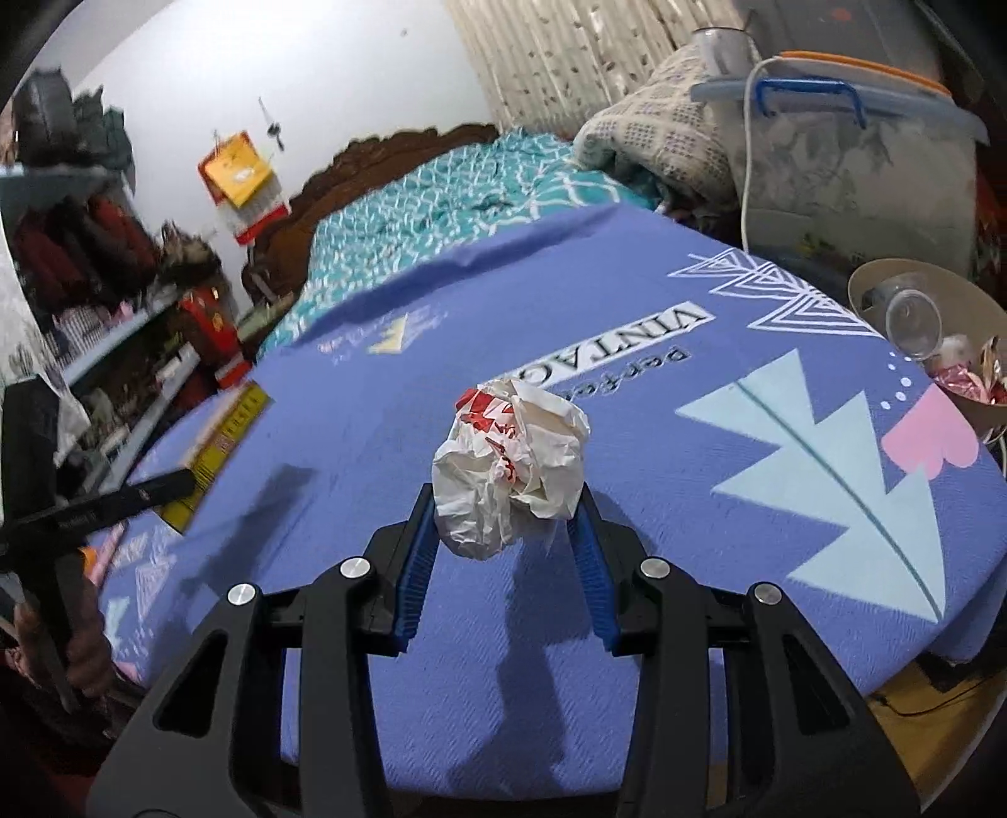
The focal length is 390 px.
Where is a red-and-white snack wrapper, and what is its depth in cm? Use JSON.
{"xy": [508, 464], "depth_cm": 10.7}
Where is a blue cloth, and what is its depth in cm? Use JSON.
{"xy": [736, 433], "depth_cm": 15.4}
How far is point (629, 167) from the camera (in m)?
0.69
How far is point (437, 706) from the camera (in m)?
0.11
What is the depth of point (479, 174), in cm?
171.9
